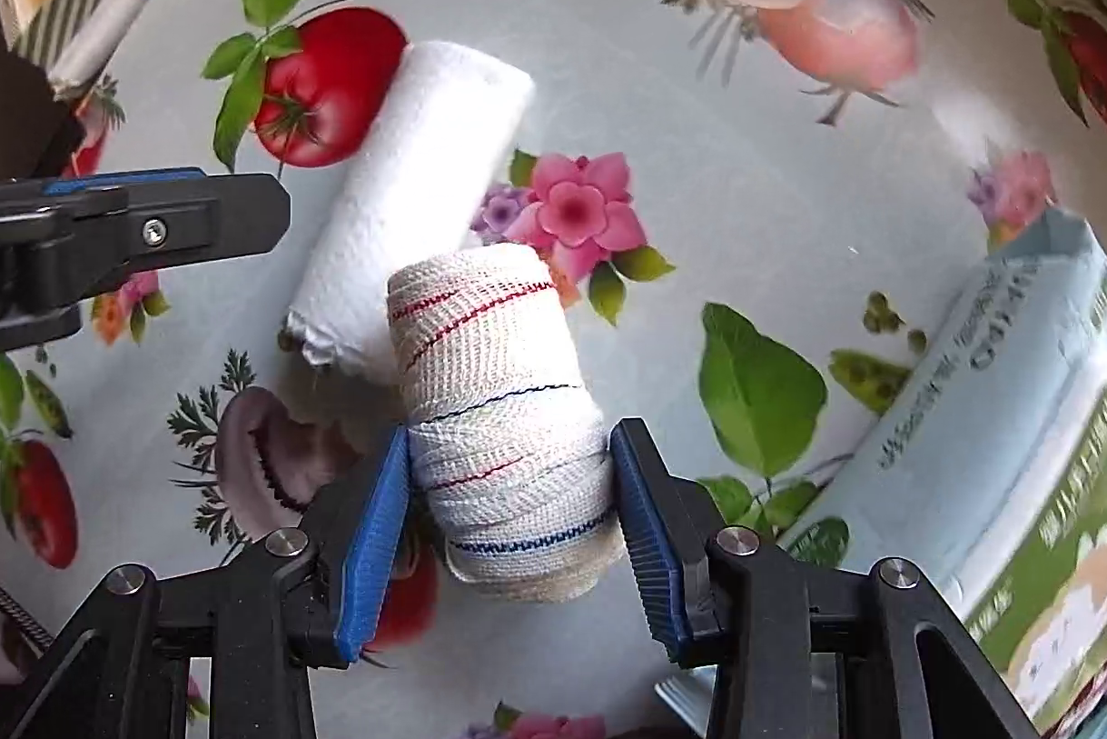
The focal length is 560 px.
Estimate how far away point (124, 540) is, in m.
0.18
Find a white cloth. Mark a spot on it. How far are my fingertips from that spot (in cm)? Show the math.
Where the fingertips would meet: at (510, 443), depth ≈ 12.9 cm
White cloth: at (443, 129), depth ≈ 15.3 cm
Ahead = object depth - fingertip depth = 15.3 - 12.9 = 2.4 cm
Right of the fingertips ≈ -1.9 cm
Down from the fingertips ≈ -8.2 cm
Total distance = sqrt(ahead^2 + right^2 + down^2) = sqrt(2.4^2 + (-1.9)^2 + (-8.2)^2) = 8.8 cm
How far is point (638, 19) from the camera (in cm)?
16.8
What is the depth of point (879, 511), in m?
0.10
